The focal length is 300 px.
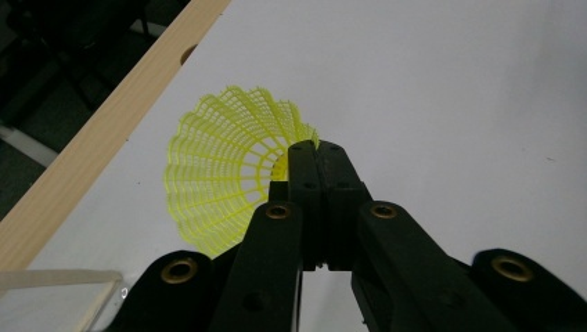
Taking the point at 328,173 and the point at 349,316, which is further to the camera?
the point at 349,316

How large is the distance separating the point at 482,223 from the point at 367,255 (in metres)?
0.20

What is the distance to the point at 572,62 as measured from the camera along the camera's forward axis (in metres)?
0.27

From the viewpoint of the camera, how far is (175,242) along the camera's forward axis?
261mm

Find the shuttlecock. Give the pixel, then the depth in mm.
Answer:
(223, 172), 166 mm

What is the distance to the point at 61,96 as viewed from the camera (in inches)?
55.07

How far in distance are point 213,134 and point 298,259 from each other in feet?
0.38

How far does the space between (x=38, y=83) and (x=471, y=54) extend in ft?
6.17

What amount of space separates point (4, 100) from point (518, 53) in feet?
6.56

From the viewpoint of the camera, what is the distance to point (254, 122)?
0.17m

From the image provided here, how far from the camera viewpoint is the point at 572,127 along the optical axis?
9.71 inches

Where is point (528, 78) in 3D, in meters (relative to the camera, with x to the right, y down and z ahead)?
(0.216, -0.081, 0.275)

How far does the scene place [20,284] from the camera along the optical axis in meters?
0.18

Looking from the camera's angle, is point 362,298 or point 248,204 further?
point 248,204

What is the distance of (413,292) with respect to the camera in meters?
0.05

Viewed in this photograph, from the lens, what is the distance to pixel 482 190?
23.7 cm

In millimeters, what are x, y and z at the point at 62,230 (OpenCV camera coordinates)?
(-222, 62, 286)

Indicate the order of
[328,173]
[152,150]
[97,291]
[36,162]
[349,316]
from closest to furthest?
[328,173] → [349,316] → [97,291] → [152,150] → [36,162]
